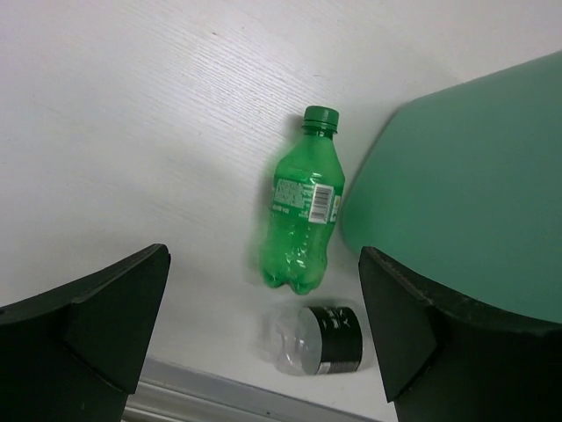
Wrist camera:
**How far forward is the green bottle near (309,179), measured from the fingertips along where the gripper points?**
It's 11.5 cm.

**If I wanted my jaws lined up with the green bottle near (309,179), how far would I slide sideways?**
That's 3.3 cm right.

